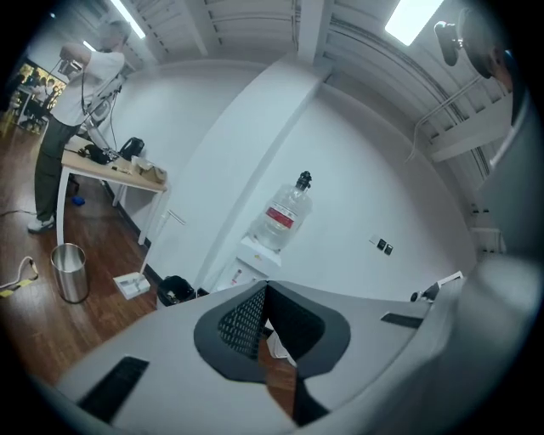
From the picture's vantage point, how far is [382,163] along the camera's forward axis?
1.06 meters

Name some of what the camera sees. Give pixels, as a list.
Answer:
- dustpan (133, 284)

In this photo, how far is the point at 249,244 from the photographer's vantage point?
2.651 ft

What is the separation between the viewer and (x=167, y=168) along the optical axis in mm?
1173

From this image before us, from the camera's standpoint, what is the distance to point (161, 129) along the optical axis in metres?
1.21

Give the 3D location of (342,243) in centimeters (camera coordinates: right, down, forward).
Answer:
(65.5, 27.4, 105.8)

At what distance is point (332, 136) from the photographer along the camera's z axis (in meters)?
1.09

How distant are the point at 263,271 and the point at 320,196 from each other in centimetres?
77.3

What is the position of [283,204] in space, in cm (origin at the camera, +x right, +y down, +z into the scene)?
(8.9, -5.9, 83.1)

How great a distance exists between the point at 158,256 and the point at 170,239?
0.23 meters

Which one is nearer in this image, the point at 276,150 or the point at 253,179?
the point at 253,179

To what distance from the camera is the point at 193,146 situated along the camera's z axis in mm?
1157

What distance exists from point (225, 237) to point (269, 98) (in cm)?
125.7

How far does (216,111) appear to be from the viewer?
1.16m

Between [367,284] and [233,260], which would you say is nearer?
[233,260]

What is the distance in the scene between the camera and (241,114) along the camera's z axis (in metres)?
0.88

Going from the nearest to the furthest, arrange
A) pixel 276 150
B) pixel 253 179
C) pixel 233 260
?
pixel 233 260 → pixel 253 179 → pixel 276 150

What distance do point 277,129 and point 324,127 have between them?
1.951 ft
